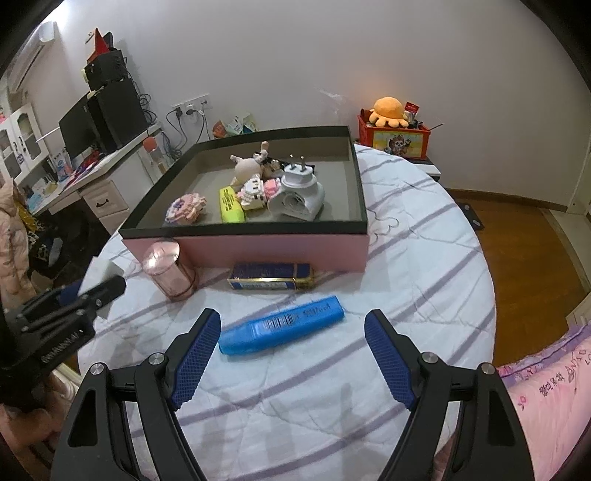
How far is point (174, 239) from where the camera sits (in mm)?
209

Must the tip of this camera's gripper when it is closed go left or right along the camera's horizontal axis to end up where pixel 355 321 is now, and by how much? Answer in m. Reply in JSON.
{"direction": "right", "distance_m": 0.051}

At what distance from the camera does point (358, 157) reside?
34.9cm

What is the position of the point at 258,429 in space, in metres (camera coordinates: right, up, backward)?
(-0.024, -0.126, -0.126)

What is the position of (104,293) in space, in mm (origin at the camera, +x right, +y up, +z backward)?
(-147, -32, -133)

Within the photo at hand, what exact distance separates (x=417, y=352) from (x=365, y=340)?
0.09m

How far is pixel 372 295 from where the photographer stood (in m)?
0.19

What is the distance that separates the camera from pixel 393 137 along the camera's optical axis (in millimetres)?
873

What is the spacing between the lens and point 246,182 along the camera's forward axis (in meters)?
0.31

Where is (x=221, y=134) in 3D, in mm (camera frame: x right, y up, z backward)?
(-369, 630, -1055)

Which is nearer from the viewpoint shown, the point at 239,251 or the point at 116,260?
the point at 239,251

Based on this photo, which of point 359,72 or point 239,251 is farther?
point 359,72

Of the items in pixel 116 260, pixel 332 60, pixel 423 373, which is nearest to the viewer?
pixel 423 373

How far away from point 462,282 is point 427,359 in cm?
15.7

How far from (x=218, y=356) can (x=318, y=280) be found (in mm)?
112

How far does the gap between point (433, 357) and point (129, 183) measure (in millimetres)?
1260

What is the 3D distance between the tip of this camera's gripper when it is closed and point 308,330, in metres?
0.05

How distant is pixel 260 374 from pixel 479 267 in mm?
238

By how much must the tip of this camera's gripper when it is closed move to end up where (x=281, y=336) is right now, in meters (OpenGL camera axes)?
(-0.008, -0.027, -0.038)

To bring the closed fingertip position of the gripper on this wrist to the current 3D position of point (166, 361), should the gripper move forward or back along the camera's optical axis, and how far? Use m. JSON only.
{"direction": "back", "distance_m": 0.060}

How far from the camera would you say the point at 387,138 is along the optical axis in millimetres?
880

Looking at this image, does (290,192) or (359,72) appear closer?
(290,192)

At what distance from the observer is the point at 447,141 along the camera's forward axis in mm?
1010

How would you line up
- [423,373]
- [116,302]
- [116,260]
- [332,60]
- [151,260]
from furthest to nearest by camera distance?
[332,60]
[116,260]
[116,302]
[151,260]
[423,373]

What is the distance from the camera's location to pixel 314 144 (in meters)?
0.34

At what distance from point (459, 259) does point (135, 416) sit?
0.35 m

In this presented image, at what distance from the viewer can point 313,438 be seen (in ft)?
0.39
